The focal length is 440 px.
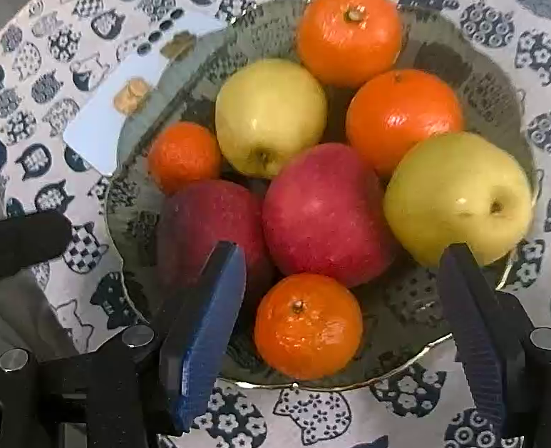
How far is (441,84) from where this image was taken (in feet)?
0.717

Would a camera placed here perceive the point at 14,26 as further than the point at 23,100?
Yes

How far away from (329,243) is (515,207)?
8.2 centimetres

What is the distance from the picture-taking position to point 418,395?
0.688 feet

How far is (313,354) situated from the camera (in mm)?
176

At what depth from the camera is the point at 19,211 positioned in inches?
12.18

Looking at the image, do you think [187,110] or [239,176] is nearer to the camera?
[239,176]

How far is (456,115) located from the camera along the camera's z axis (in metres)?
0.215

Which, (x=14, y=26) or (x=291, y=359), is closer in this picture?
(x=291, y=359)

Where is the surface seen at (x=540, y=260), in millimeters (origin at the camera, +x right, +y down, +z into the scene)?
(141, 25, 207)

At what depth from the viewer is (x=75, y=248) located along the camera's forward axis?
292 mm

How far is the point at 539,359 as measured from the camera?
7.0 cm

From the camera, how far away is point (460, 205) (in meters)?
0.154

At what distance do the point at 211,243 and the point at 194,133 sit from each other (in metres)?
0.082

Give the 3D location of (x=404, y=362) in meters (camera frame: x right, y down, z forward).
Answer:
(0.054, 0.062, 0.181)

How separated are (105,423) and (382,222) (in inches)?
6.23

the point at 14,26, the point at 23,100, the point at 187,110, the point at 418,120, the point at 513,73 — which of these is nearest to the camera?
the point at 418,120

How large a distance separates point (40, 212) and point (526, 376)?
143 mm

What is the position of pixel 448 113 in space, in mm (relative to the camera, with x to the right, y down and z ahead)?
(91, -57, 213)

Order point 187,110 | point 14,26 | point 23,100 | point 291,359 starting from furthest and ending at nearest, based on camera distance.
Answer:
point 14,26 > point 23,100 > point 187,110 > point 291,359

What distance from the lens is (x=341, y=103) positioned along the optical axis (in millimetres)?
259

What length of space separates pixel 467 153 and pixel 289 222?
86 mm

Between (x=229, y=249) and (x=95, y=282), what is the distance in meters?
0.195
